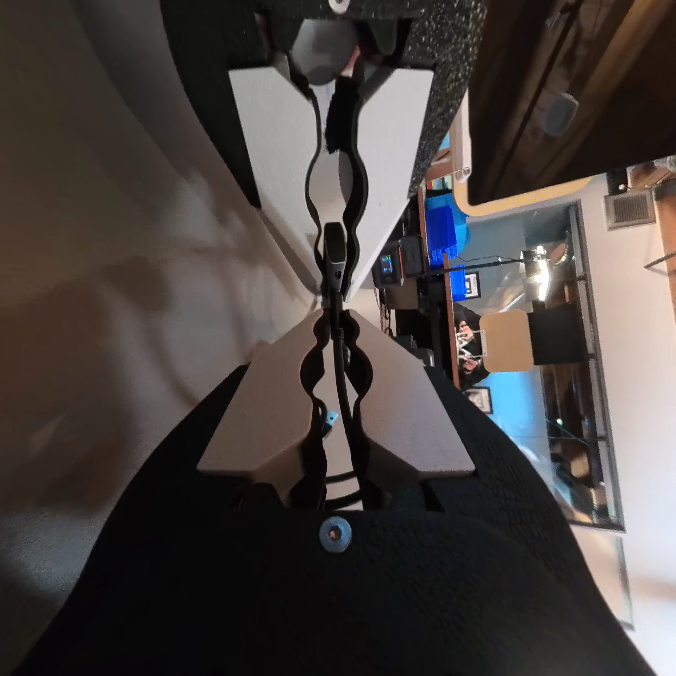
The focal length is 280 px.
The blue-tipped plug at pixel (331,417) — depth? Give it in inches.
Somewhere near 11.2 inches.
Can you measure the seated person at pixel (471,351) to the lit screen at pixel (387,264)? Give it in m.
Approximately 1.421 metres.
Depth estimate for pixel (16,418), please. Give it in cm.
8.1 centimetres.
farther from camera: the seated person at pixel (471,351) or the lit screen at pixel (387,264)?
The seated person sits farther back.
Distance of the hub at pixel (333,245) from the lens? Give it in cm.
About 12.5 centimetres from the camera.
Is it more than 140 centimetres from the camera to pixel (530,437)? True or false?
True.
